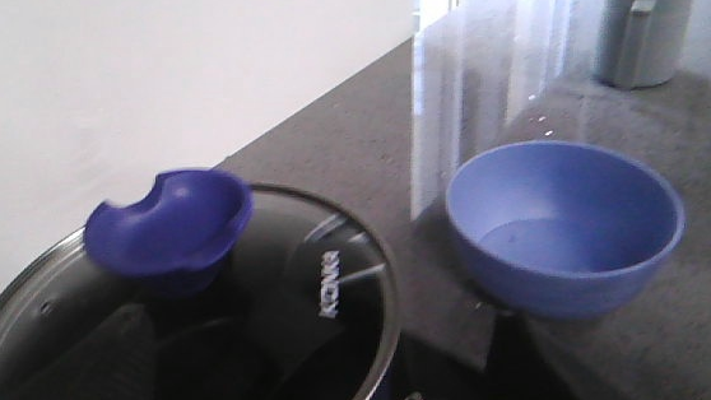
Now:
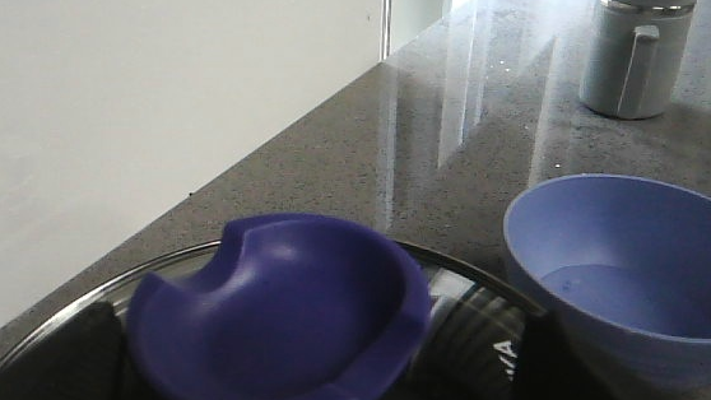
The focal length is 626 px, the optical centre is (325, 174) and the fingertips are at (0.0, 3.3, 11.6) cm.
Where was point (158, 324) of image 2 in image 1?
[102, 229]
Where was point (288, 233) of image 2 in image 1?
[188, 180]
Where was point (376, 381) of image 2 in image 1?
[205, 258]
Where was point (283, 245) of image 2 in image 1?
[184, 187]
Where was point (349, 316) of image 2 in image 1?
[208, 227]
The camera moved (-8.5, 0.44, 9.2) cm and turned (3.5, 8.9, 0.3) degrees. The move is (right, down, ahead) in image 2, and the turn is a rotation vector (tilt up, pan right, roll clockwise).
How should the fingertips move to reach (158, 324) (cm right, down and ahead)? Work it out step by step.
In image 1: (102, 229)
Lens distortion: small
Corrected for the turn = (102, 229) rotated by (-3.5, -8.9, -0.3) degrees = (-17, 275)
Disparity in x = -17 - 158 = -175 px
Pixels from centre = -17 - 325 = -342 px
Depth = (focal length * move right - pixels from centre * move ahead) / disparity = (626 * (-8.5) - (-342) * 9.2) / (-175) = (-5321 - (-3146.4)) / (-175) = -2174.6 / (-175) = 12.4 cm
Right of the camera = (x - centre x) * depth / focal length = (158 - 325) * 12.4 / 626 = -3.3 cm
Down from the camera = (y - centre y) * depth / focal length = (324 - 174) * 12.4 / 626 = 3.0 cm
From the fingertips = (right, down, depth) - fingertips = (-3.3, 3.0, 12.4) - (0.0, 3.3, 11.6) = (-3.3, -0.3, 0.8) cm
Between the fingers? maybe
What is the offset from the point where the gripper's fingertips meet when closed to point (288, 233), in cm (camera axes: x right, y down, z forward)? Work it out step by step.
In image 1: (188, 180)
Lens distortion: small
Corrected for the turn = (188, 180) rotated by (-3.5, -8.9, -0.3) degrees = (81, 221)
Disparity in x = 81 - 288 = -207 px
Pixels from centre = 81 - 325 = -244 px
Depth = (focal length * move right - pixels from centre * move ahead) / disparity = (626 * (-8.5) - (-244) * 9.2) / (-207) = (-5321 - (-2244.8)) / (-207) = -3076.2 / (-207) = 14.9 cm
Right of the camera = (x - centre x) * depth / focal length = (288 - 325) * 14.9 / 626 = -0.9 cm
Down from the camera = (y - centre y) * depth / focal length = (233 - 174) * 14.9 / 626 = 1.4 cm
From the fingertips = (right, down, depth) - fingertips = (-0.9, 1.4, 14.9) - (0.0, 3.3, 11.6) = (-0.9, -1.9, 3.3) cm
Between the fingers? no
